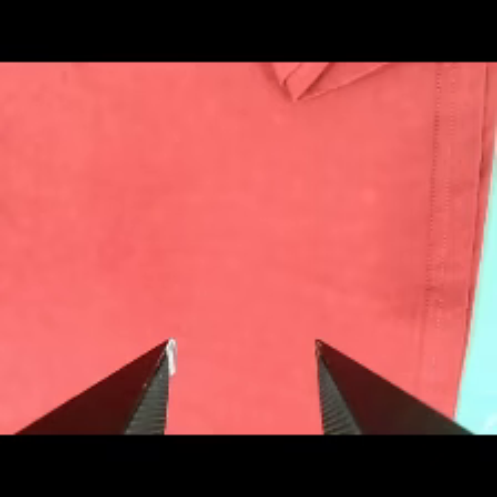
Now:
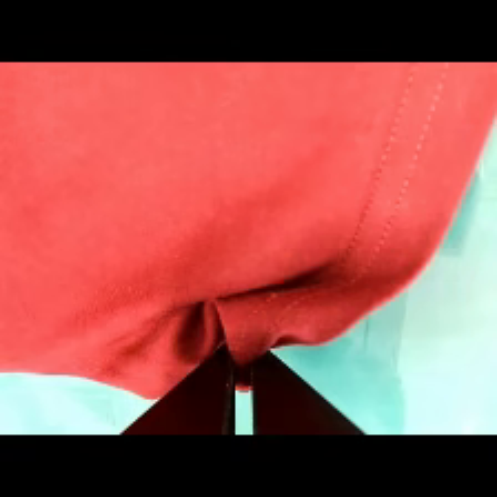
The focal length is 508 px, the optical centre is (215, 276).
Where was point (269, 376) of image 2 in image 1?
on the gripper
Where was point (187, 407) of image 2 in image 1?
on the gripper
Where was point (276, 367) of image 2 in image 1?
on the gripper
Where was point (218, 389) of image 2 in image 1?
on the gripper
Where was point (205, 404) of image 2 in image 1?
on the gripper
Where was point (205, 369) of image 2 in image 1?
on the gripper
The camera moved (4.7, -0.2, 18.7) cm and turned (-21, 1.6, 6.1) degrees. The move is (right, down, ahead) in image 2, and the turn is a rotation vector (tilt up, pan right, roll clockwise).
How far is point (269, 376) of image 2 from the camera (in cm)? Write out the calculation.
In image 1: it moves with the camera, so can't triangulate
Depth: about 16.0 cm
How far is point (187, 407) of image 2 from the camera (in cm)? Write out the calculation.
In image 1: it moves with the camera, so can't triangulate
Depth: about 14.0 cm
